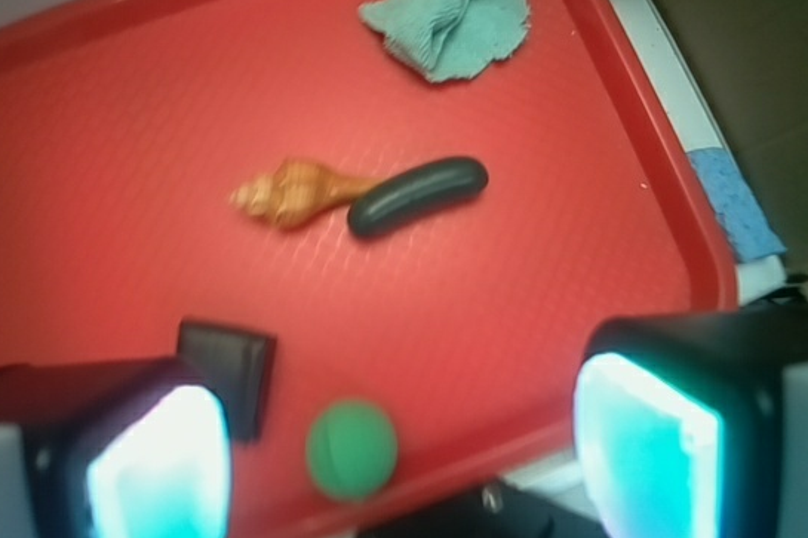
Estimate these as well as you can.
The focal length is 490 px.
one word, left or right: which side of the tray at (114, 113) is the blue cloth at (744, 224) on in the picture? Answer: right
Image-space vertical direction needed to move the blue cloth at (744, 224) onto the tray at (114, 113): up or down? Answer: up
